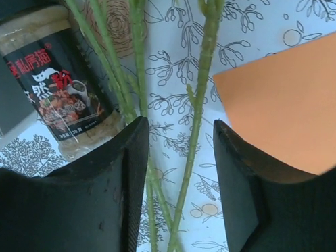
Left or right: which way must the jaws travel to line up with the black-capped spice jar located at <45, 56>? left
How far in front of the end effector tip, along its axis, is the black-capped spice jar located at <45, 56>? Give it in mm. about 10 millimetres
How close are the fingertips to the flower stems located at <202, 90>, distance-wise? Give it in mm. about 24 millimetres
